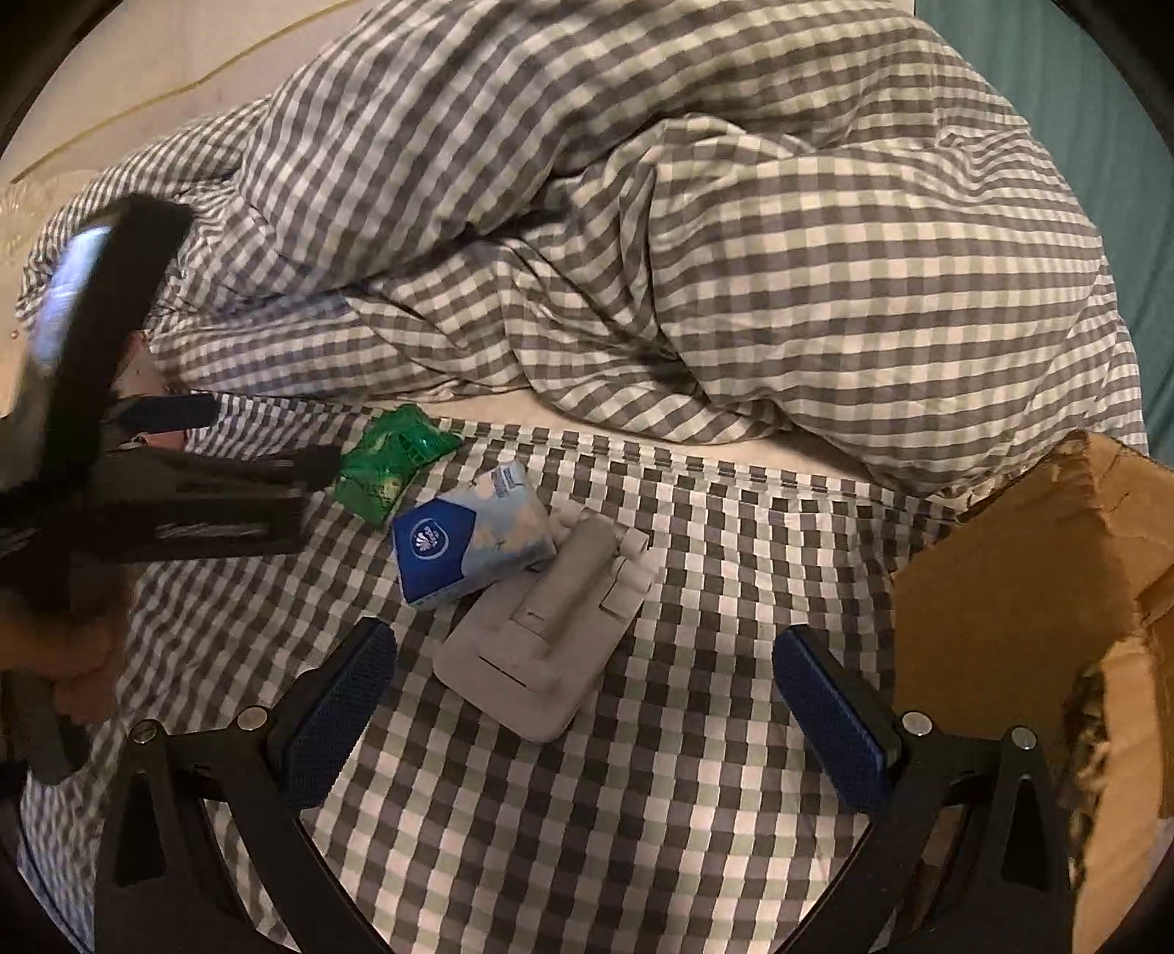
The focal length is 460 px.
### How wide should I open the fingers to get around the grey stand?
Somewhere near 0.058 meters.

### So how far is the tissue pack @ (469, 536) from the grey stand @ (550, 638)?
Estimated: 0.057 meters.

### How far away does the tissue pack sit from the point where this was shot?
The depth is 0.197 meters.

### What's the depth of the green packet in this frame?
Approximately 0.245 meters.

